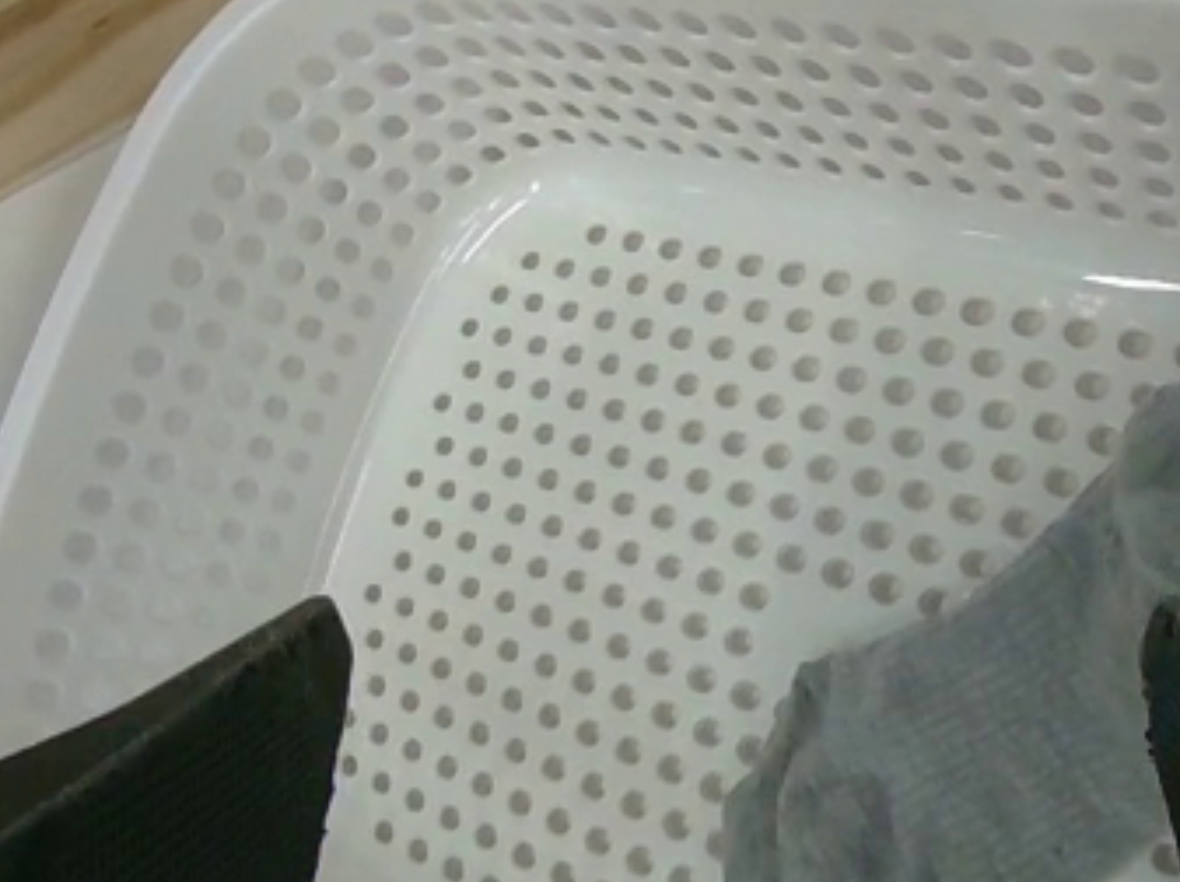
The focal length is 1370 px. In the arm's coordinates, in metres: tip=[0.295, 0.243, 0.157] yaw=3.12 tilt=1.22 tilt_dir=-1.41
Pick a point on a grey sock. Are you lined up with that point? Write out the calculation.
Grey sock: at (954, 771)
Spot straight below the gripper: (1033, 731)
Offset right in the image ~ -0.016 m
Offset up in the image ~ -0.006 m
Image right, in the arm's axes = (cos(yaw), sin(yaw)) = (cos(3.12), sin(3.12)) = (-1.000, 0.022)
Image up, in the arm's axes = (-sin(yaw), cos(yaw)) = (-0.022, -1.000)
Move = offset right * image right + offset up * image up = -0.016 * (-1.000, 0.022) + (-0.006) * (-0.022, -1.000) = (0.016, 0.006) m
Goal = tip + move = (0.295, 0.243) + (0.016, 0.006) = (0.311, 0.249) m
Distance to move = sqrt(0.016**2 + 0.006**2) = 0.017 m
Lined up (within 0.02 m)? 0.017 < 0.02, so yes
